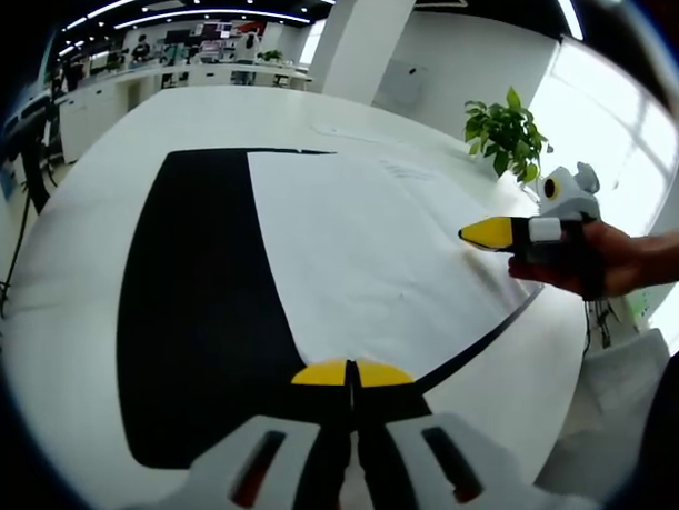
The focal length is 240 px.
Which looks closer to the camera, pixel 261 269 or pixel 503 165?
pixel 261 269

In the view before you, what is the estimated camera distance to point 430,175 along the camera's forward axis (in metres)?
0.391

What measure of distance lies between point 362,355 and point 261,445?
0.089m

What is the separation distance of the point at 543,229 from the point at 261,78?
16.583 feet

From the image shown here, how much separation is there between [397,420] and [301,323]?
8.7 cm

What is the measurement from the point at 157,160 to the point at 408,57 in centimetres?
375.5

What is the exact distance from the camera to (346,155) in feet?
1.095

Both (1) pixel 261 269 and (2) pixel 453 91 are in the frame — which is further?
(2) pixel 453 91

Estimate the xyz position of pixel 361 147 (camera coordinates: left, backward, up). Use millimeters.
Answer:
(-41, -409, 203)

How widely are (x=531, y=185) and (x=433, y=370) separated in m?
2.535

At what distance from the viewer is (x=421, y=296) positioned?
17.4cm

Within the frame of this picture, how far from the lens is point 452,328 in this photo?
15.8 cm

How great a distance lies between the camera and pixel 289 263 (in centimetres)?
16.4

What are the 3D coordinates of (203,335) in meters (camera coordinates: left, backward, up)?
(0.077, -0.111, -0.045)

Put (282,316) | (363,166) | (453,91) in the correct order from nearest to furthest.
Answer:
(282,316)
(363,166)
(453,91)

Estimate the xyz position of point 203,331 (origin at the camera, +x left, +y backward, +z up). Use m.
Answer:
(0.077, -0.112, -0.043)

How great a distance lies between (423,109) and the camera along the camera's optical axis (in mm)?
2515

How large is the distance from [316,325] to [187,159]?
250 mm

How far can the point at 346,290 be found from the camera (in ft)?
0.526

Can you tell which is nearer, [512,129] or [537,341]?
[537,341]

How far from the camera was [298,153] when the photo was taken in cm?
30.0

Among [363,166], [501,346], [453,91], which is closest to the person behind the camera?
[501,346]

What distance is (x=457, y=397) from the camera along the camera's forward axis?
0.124 metres
